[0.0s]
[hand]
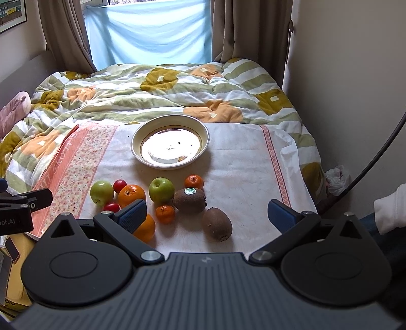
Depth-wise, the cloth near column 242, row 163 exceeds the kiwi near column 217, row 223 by 5.7in.
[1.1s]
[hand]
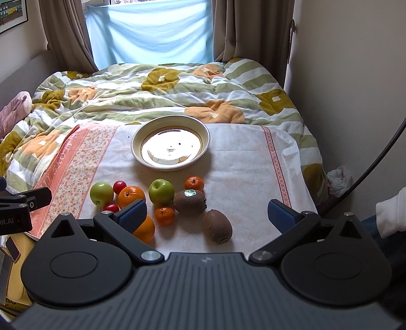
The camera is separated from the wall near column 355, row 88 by 24.5in.
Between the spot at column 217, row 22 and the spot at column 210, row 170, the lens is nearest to the spot at column 210, row 170.
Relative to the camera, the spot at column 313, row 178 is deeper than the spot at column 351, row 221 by 22.6in.
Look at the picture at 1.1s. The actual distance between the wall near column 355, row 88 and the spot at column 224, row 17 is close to 38.0in.
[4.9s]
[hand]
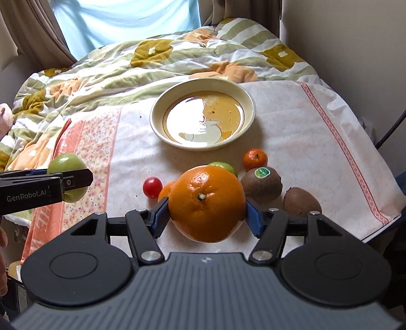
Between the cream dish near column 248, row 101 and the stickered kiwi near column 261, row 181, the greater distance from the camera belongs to the cream dish.
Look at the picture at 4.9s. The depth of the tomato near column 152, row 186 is 10.7in.
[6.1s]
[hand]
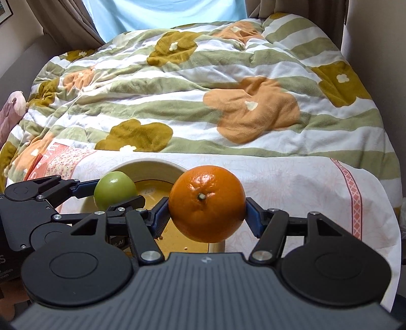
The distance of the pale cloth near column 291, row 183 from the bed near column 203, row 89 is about 18.7in.
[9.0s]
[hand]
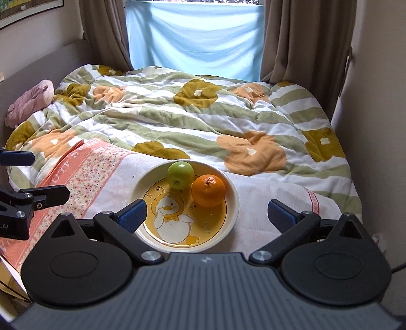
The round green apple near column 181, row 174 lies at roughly 13.6in from the camera.
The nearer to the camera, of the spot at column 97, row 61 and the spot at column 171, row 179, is the spot at column 171, row 179.
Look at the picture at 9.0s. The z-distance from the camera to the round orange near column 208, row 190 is 12.4in.
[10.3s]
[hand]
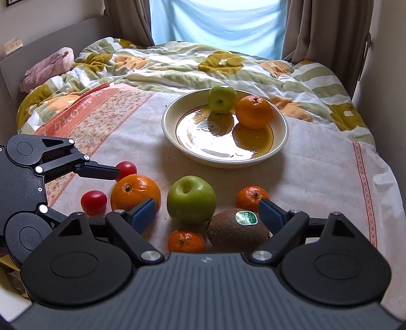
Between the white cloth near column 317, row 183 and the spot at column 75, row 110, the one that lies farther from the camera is the spot at column 75, row 110.
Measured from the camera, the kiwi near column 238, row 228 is 6.2in away.
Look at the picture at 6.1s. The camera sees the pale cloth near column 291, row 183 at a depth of 8.6in.
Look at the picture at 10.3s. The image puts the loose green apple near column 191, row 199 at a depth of 6.9in.
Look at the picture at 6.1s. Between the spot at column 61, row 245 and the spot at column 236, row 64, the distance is 25.8in.
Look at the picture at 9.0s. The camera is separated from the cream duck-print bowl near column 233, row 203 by 12.7in.
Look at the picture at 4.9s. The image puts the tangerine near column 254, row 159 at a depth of 10.9in.
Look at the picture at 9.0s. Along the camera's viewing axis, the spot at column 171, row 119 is 33.9in out.
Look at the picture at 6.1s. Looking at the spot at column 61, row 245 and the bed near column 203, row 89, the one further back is the bed near column 203, row 89.
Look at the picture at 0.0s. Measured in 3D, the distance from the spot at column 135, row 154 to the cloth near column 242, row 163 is 10.1in.
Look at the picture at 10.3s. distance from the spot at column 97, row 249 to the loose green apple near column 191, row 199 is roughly 4.9in
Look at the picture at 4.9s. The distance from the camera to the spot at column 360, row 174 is 10.4in.
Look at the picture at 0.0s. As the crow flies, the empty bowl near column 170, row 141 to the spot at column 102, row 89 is 36.1in.
